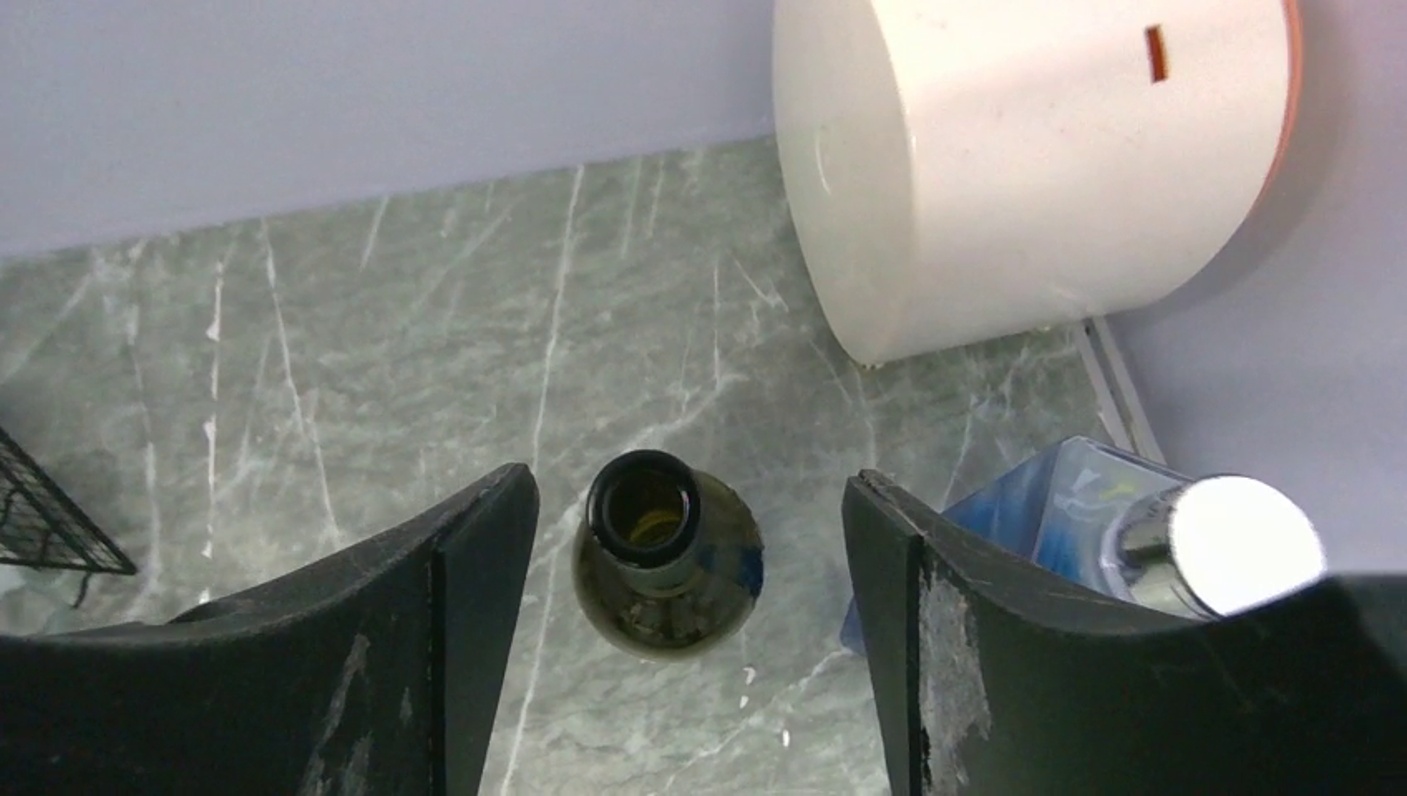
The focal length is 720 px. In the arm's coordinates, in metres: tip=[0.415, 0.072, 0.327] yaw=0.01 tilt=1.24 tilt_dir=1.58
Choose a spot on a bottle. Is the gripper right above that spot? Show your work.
Bottle: at (666, 554)
Where the gripper would land: (692, 512)
Offset right in the image ≈ -0.006 m
Offset up in the image ≈ -0.010 m
Image right, in the arm's axes = (cos(yaw), sin(yaw)) = (cos(0.01), sin(0.01)) = (1.000, 0.010)
Image up, in the arm's axes = (-sin(yaw), cos(yaw)) = (-0.010, 1.000)
Move = offset right × image right + offset up × image up = -0.006 × (1.000, 0.010) + (-0.010) × (-0.010, 1.000) = (-0.006, -0.010) m
Target = tip + move = (0.415, 0.072) + (-0.006, -0.010) = (0.409, 0.062) m
Length of the move = √((-0.006)² + (-0.010)²) = 0.012 m
Lined up (within 0.02 m)? 0.012 < 0.02, so yes
